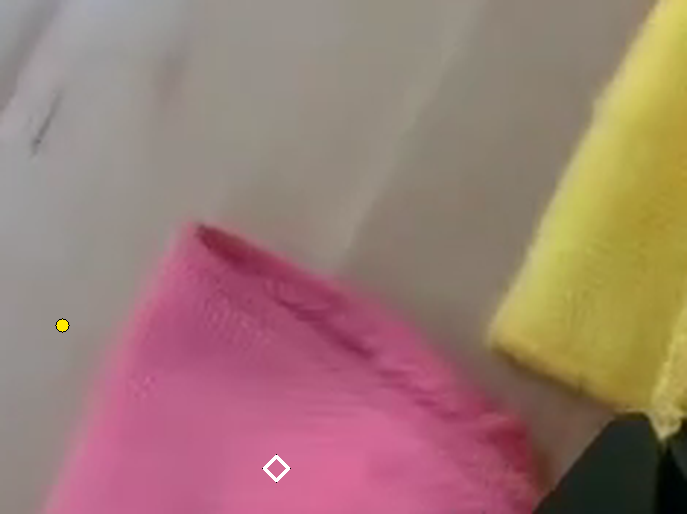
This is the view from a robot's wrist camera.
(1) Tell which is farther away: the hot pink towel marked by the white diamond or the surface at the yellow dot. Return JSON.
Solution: {"answer": "surface at the yellow dot"}
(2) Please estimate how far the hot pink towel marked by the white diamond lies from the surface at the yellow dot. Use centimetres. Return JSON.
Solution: {"answer_cm": 6.0}
